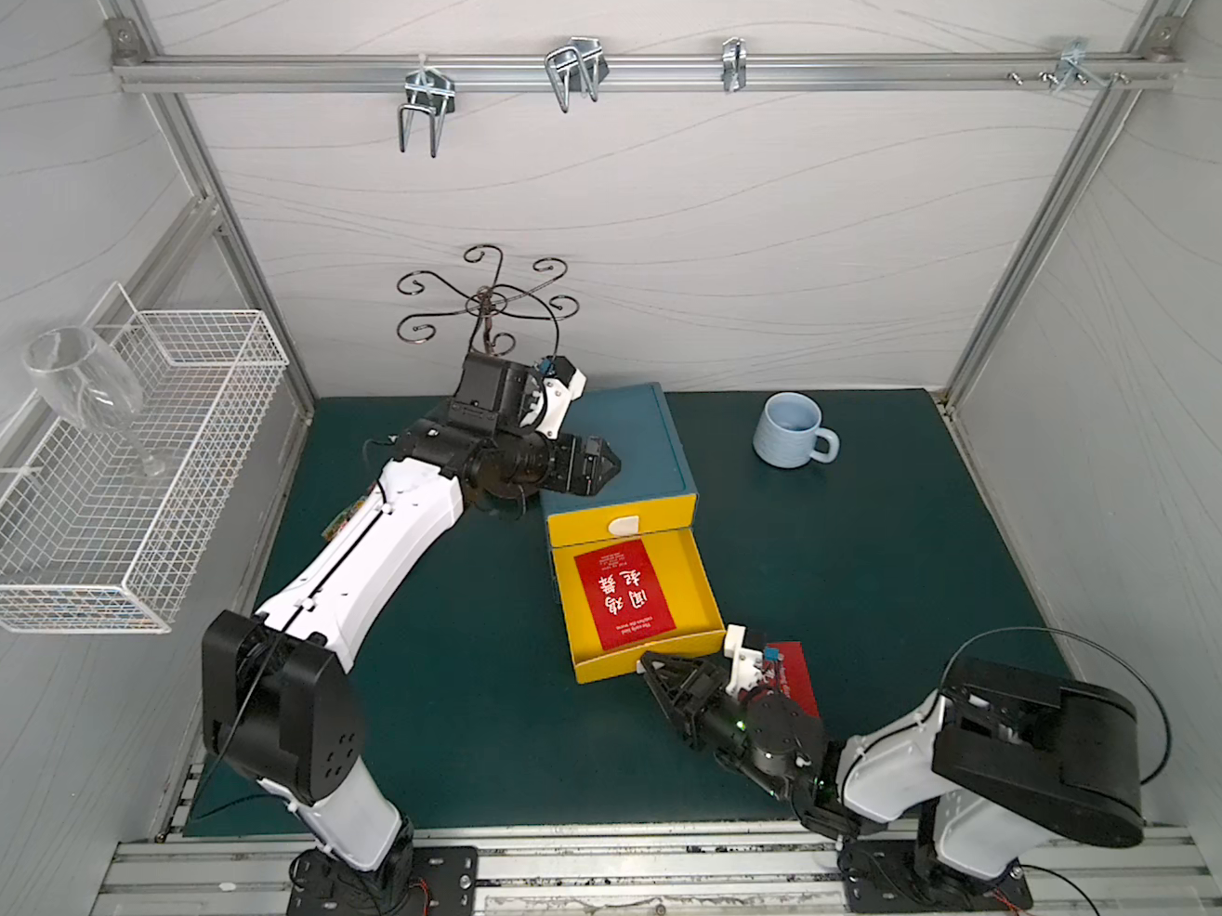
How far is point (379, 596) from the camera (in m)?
0.513
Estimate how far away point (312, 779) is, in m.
0.454
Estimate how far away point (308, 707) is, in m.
0.436
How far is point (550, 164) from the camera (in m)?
0.931
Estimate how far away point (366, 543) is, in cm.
51.4
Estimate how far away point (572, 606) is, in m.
0.893
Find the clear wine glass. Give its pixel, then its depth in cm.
(87, 384), 67.3 cm
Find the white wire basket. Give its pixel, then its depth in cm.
(69, 523), 67.3 cm
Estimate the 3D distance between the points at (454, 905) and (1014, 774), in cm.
58.5
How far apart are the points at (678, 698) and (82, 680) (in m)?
0.637
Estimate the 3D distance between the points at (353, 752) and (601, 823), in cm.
40.6
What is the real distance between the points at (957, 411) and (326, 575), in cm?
118.4
